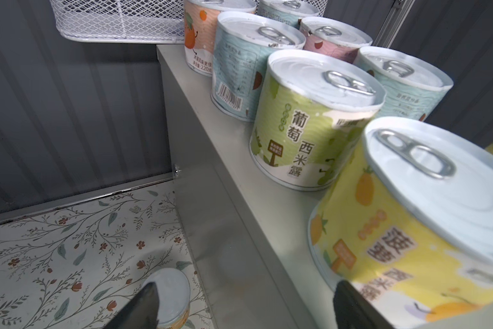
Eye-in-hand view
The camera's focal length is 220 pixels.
Is the target, the orange can @ x=170, y=297, left or right of where the fingers are? Answer in a sentence.

To center on the orange can @ x=170, y=297, the arm must translate left.

How far ahead of your fingertips is the orange can @ x=170, y=297, counting only the way the gripper faces? (Unit: inches) Answer in a sentence.

Projected onto the approach axis, the distance from the fingertips to the orange can @ x=170, y=297 comes to 6.0 inches.

